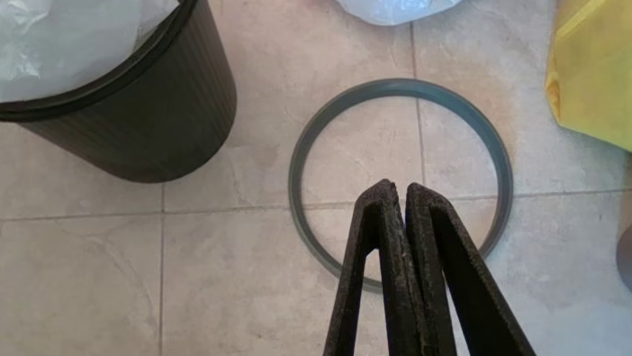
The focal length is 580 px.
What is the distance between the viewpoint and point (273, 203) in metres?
0.677

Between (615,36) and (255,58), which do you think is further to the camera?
(255,58)

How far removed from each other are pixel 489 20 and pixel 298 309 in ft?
1.377

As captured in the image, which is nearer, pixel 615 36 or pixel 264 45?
pixel 615 36

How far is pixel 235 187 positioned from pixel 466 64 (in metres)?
0.314

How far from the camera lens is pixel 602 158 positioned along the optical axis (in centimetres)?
65.8

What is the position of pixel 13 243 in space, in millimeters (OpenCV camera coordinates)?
(-348, 77, 688)

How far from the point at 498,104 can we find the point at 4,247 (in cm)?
59.9

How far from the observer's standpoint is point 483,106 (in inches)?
27.08

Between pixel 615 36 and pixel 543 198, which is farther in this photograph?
pixel 543 198

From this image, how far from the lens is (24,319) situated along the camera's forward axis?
0.662 meters

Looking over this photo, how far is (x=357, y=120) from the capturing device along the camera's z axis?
0.696 metres

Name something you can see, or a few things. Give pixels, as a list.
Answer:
- bin (139,113)

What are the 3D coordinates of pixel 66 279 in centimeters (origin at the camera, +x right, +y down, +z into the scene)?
(-28.3, 11.6, 67.1)

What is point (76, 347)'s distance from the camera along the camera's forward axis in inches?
25.53

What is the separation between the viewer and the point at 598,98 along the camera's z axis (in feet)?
1.946

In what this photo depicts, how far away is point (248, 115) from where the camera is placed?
2.323ft

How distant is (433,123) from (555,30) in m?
0.170
